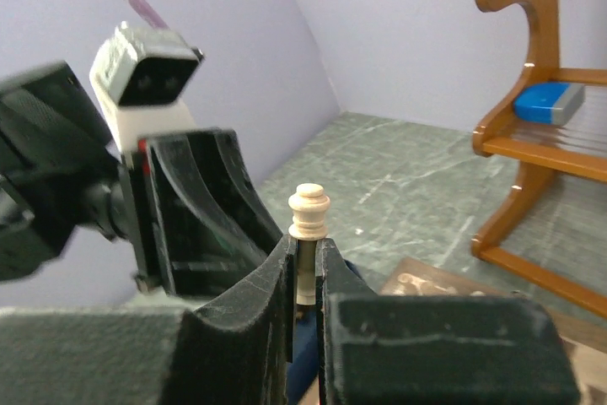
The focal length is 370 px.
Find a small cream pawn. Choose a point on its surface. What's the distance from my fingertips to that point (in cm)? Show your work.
Where the fingertips would meet: at (310, 246), depth ≈ 14.9 cm
Small cream pawn: at (308, 202), depth ≈ 13.6 cm
Ahead = object depth − fingertip depth = 13.6 − 14.9 = -1.3 cm
Right of the fingertips ≈ 0.0 cm
Down from the fingertips ≈ -1.8 cm
Straight-line distance = √(ahead² + right² + down²) = √((-1.3)² + 0.0² + (-1.8)²) = 2.2 cm
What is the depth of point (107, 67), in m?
0.20
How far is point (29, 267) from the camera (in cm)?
26.2
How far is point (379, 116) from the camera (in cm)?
83.2
